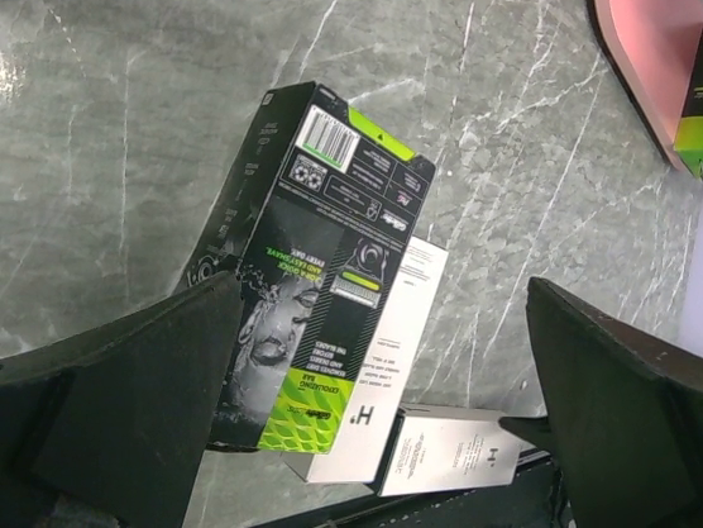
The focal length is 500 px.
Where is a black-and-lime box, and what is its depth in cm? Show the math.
Location: (319, 204)
Endpoints: (225, 446), (352, 107)
Size in the image = sqrt((352 - 225)**2 + (446 - 107)**2) = 362 px
True size ~ 17.9 cm
Distance = focal length * true size / size in the image = 500 * 17.9 / 362 = 24.7 cm
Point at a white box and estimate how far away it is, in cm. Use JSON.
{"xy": [443, 448], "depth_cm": 37.4}
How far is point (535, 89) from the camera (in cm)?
45.6
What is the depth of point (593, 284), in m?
0.57
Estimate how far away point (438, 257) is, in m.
0.34
